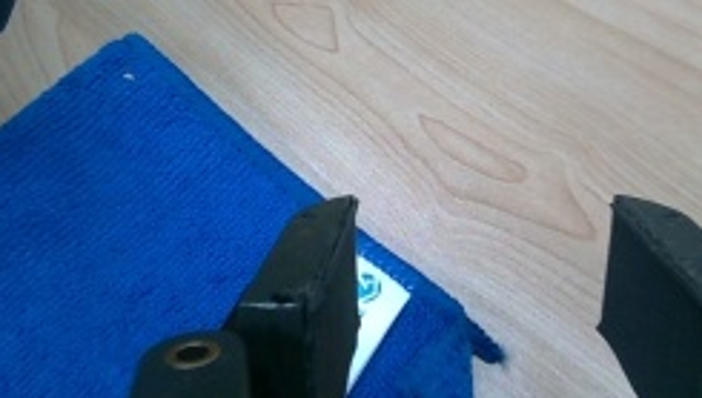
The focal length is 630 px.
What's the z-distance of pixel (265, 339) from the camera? about 72 mm
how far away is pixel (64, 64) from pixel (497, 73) about 141 mm
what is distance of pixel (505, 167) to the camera about 174 mm
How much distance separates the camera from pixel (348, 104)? about 192 mm
